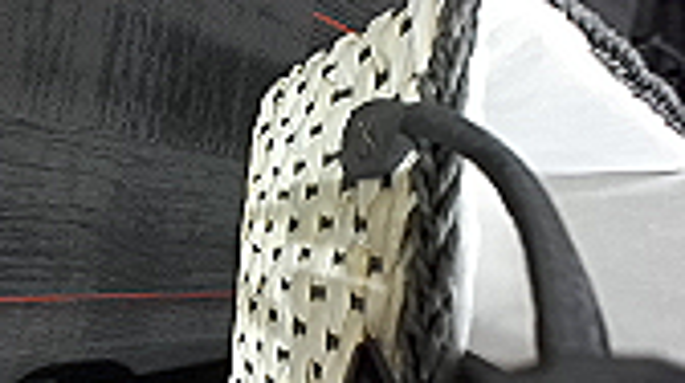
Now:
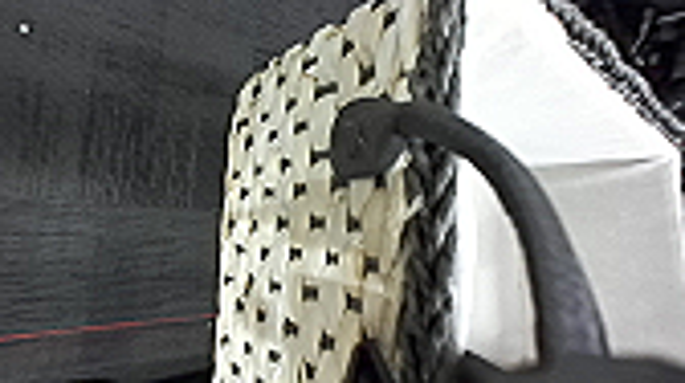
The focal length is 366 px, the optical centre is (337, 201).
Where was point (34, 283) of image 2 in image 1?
[33, 231]
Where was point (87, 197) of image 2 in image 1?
[107, 127]
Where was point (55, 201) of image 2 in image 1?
[63, 127]
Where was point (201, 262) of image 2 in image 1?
[239, 226]
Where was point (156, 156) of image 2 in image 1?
[195, 87]
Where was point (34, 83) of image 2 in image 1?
out of view
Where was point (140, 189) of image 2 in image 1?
[173, 125]
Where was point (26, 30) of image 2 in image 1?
out of view
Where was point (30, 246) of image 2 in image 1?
[30, 183]
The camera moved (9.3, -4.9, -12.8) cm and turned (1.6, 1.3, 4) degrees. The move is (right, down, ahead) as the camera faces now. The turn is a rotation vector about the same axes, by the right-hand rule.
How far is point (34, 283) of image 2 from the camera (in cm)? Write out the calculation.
Match in image 1: (33, 231)
Lens distortion: small
With the camera's turn undone = (33, 231) rotated by (-1.6, -1.3, -4) degrees = (21, 264)
Parallax in y = 264 − 283 = -19 px
Pixels from centre = 264 − 201 = 63 px
Depth = (focal length × move down − pixels from centre × move ahead) / parallax = (366 × (-4.9) − 63 × (-12.8)) / (-19) = (-1793.4 − (-806.4)) / (-19) = -987 / (-19) = 51.9 cm
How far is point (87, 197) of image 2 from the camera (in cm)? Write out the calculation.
Match in image 1: (107, 127)
Lens distortion: small
With the camera's turn undone = (107, 127) rotated by (-1.6, -1.3, -4) degrees = (92, 153)
Parallax in y = 153 − 197 = -44 px
Pixels from centre = 153 − 201 = -48 px
Depth = (focal length × move down − pixels from centre × move ahead) / parallax = (366 × (-4.9) − (-48) × (-12.8)) / (-44) = (-1793.4 − 614.4) / (-44) = -2407.8 / (-44) = 54.7 cm
